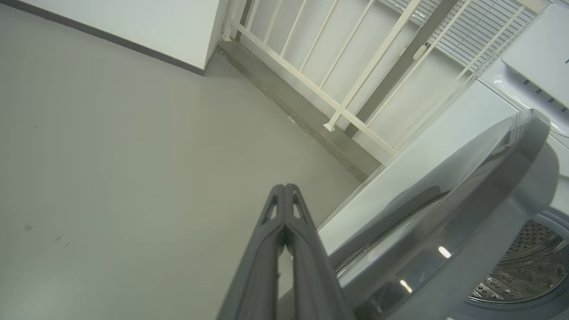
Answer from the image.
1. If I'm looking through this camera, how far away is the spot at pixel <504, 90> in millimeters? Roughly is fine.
397
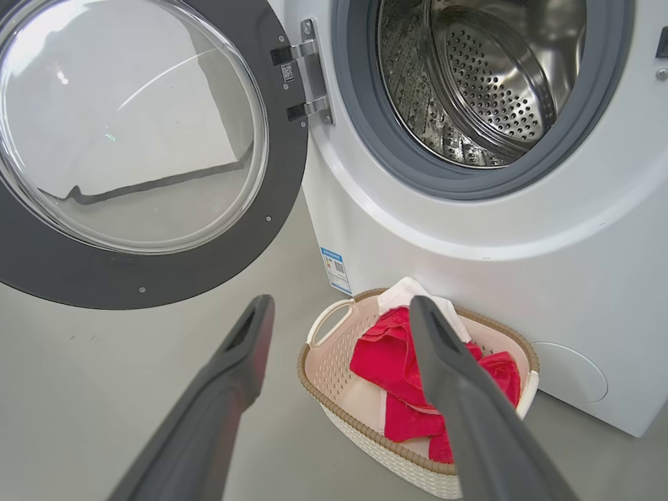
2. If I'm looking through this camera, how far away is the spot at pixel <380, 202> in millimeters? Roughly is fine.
553
